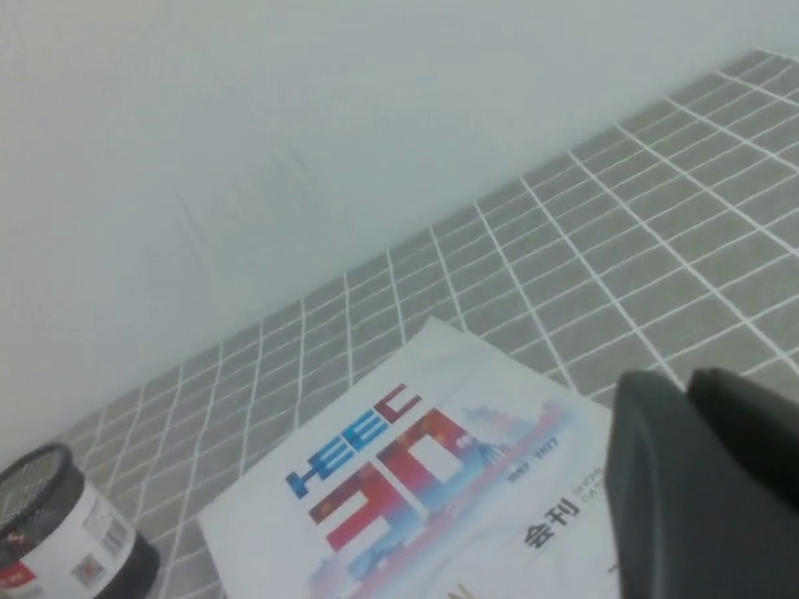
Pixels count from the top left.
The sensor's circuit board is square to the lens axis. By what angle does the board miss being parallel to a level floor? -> 66°
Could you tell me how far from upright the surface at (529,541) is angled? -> 89°
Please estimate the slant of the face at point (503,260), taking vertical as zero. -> 90°
